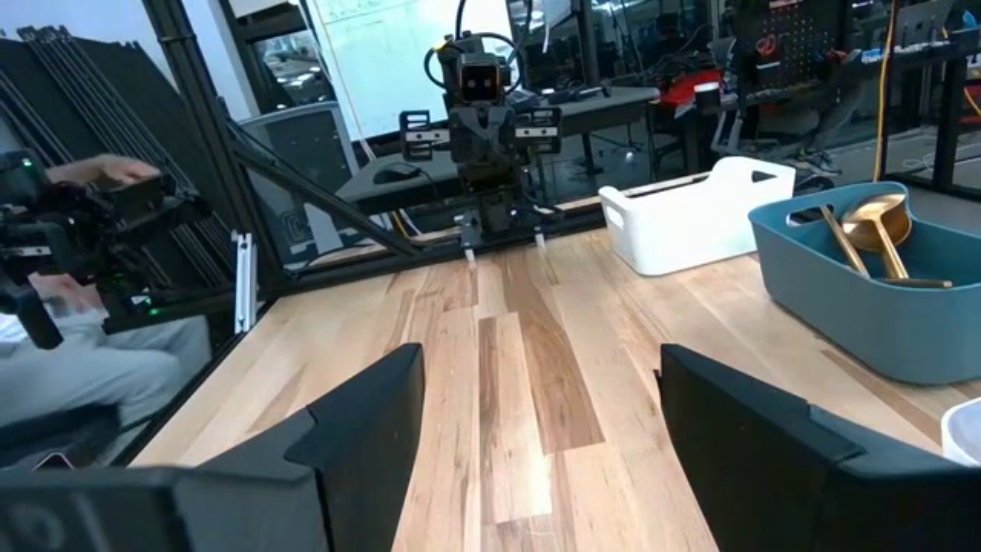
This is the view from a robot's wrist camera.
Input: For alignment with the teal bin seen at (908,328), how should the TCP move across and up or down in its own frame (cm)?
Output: Right: 23.7 centimeters, down: 8.0 centimeters
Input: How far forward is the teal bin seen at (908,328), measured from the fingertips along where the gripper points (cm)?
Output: 17.4 centimeters
